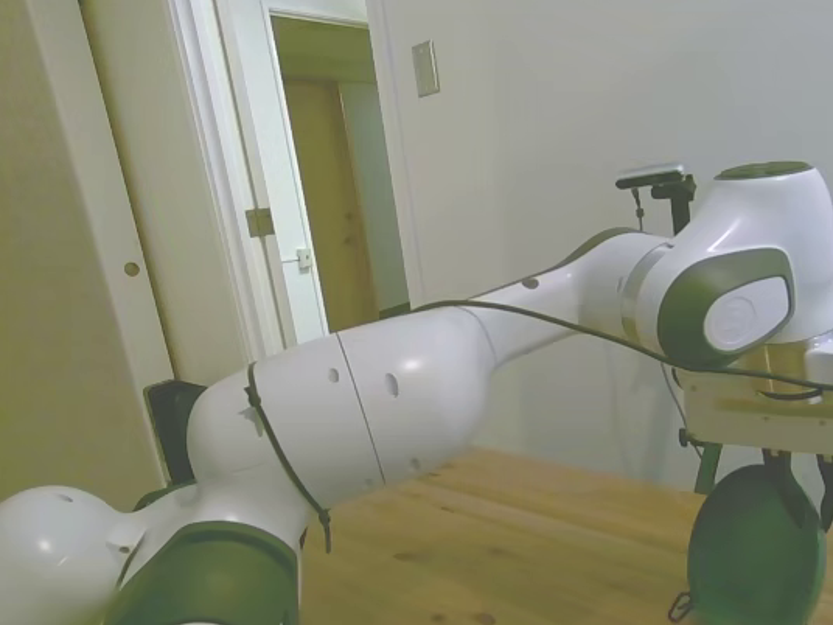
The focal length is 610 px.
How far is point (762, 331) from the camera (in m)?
0.428
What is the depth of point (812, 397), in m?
0.495
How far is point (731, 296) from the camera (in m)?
0.414
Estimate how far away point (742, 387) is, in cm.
53.8
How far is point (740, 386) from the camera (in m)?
0.538
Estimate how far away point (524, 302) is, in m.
0.505
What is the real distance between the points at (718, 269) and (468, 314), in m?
0.177
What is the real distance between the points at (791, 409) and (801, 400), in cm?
2.7
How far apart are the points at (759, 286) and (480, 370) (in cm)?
19.8
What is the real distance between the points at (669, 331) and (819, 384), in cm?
14.7
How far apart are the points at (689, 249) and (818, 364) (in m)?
0.142
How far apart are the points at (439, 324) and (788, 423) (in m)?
0.336
